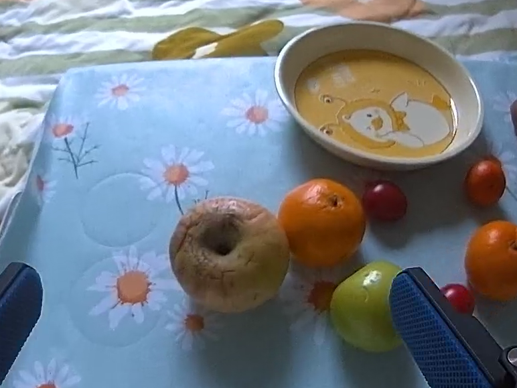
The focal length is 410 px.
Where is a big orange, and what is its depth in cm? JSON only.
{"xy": [321, 222], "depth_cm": 24.7}
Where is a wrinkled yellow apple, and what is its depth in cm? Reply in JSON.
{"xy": [229, 254], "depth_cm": 23.0}
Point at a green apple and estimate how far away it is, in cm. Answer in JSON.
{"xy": [365, 306], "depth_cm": 20.8}
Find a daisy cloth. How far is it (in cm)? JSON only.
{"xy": [154, 383], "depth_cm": 22.7}
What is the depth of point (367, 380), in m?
0.217
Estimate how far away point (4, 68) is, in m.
0.816
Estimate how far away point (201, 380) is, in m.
0.228
